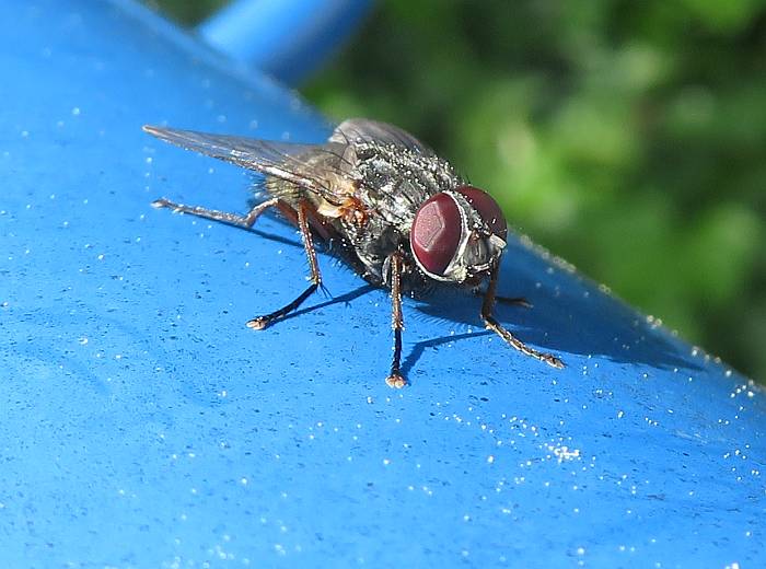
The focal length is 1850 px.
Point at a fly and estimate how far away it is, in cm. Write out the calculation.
Location: (370, 215)
Endpoints: (147, 126), (560, 362)
Size in the image = √((560 - 147)² + (362 - 126)²) = 476 px
True size ≈ 1.1 cm
Distance from the camera = focal length · true size / size in the image = 1850 · 1.1 / 476 = 4.3 cm
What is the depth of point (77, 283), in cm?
3.2
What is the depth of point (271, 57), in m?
0.050
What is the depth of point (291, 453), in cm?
3.0
